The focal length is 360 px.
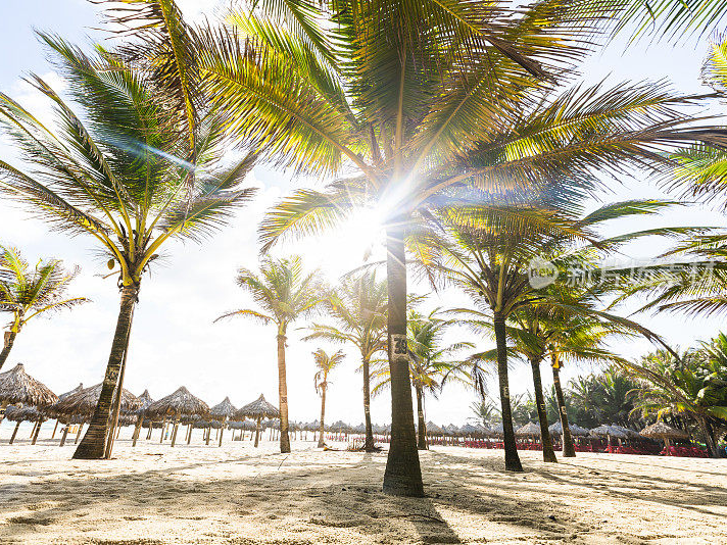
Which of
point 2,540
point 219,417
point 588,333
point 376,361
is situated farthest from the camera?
point 219,417

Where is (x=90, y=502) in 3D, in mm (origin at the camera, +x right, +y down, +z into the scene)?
(-2350, 1977, 2940)

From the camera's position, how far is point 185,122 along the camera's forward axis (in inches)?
150

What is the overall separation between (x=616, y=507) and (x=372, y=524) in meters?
2.97

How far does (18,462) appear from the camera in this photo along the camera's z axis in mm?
5754

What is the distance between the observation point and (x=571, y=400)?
4057cm

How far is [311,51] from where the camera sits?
4.98 meters

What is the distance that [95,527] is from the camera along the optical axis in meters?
2.24

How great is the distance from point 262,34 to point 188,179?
206 centimetres

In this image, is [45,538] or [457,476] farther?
[457,476]

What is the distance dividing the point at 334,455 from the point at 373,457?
1311 mm

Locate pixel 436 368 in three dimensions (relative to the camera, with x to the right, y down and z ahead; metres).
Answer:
(3.79, 5.08, 18.95)

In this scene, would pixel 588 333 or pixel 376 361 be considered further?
pixel 376 361

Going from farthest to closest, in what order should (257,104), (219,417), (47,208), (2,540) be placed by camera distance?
1. (219,417)
2. (47,208)
3. (257,104)
4. (2,540)

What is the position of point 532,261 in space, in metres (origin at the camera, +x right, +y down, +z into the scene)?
(3.73, -0.24, 8.12)

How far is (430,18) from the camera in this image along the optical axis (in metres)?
2.72

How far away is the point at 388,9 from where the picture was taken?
9.51 ft

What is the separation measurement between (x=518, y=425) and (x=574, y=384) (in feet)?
32.4

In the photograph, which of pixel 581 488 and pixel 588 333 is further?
pixel 588 333

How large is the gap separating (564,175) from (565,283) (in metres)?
5.37

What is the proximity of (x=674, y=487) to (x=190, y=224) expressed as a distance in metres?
10.5

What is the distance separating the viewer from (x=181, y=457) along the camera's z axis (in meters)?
8.69

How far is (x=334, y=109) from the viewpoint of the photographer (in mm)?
4930
